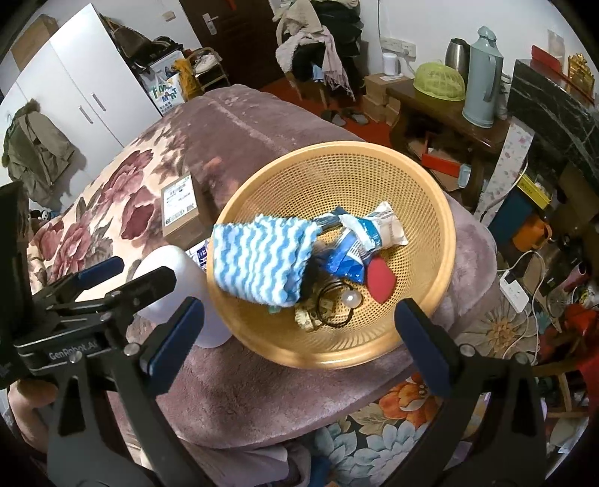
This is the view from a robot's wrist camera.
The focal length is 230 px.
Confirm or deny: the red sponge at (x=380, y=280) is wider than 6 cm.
no
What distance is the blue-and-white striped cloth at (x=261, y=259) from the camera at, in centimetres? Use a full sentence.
Relative to the camera, the blue-and-white striped cloth at (x=261, y=259) sits at a depth of 21.9 cm.
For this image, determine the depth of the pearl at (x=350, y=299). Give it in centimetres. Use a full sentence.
Measured from the camera, the pearl at (x=350, y=299) is 26.6 cm away.
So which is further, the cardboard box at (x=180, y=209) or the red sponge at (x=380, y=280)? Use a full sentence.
Of the cardboard box at (x=180, y=209) and the red sponge at (x=380, y=280), the more remote from the camera is the cardboard box.
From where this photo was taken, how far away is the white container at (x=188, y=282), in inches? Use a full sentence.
From the viewpoint of this photo, the white container at (x=188, y=282) is 9.4 in away.
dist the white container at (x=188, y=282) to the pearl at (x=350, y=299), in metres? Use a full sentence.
The white container at (x=188, y=282) and the pearl at (x=350, y=299) are 0.190 m apart.
